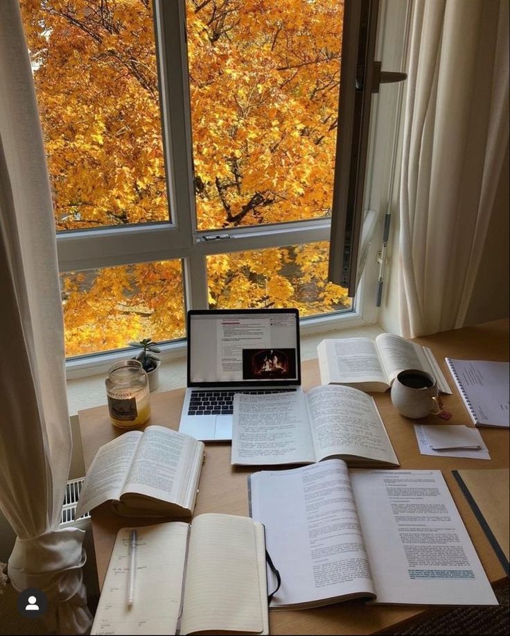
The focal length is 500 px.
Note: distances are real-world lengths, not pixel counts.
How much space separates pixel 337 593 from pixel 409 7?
53.5 inches

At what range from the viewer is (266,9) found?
126 cm

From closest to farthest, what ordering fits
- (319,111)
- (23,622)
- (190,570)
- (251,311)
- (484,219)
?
(23,622) < (190,570) < (484,219) < (251,311) < (319,111)

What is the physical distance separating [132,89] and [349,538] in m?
1.11

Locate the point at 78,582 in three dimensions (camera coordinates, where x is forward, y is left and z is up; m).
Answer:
(0.90, 0.31, -0.47)

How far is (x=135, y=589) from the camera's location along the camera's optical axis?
68 cm

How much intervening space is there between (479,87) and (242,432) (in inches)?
33.0

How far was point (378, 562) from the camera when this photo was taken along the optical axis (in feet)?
2.41

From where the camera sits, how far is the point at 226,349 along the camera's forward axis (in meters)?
1.16

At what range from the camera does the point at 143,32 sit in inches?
47.3

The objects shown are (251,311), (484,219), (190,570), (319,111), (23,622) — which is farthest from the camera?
(319,111)

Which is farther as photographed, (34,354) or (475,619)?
(34,354)

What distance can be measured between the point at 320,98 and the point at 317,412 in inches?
34.4

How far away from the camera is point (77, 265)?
132 cm

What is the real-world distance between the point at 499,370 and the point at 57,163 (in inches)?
43.0

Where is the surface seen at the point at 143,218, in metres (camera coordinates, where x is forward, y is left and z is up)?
(1.38, 0.30, 0.27)

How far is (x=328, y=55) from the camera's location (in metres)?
1.34

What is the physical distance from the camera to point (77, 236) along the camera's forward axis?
1.30 metres

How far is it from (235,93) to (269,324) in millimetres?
630

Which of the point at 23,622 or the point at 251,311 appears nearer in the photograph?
the point at 23,622

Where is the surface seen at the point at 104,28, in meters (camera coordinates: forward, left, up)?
(1.17, 0.35, 0.67)

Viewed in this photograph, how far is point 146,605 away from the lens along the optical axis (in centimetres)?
65

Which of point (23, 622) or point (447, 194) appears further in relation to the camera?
point (447, 194)
